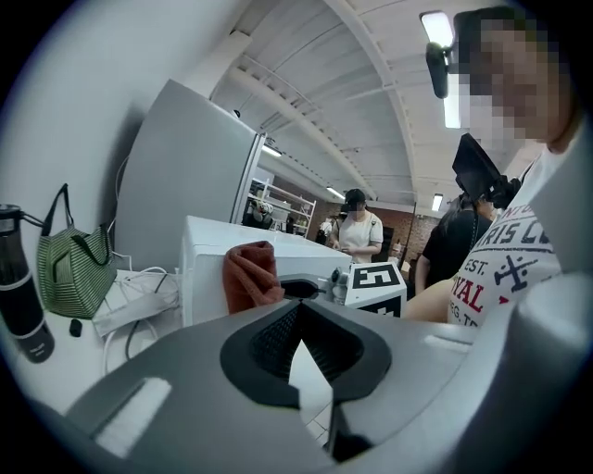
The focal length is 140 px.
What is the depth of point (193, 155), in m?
0.448
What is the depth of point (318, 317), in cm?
8.3
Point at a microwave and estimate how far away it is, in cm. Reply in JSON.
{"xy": [205, 282], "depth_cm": 15.1}
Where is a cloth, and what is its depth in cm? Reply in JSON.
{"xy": [249, 275], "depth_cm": 15.1}
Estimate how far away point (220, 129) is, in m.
0.494
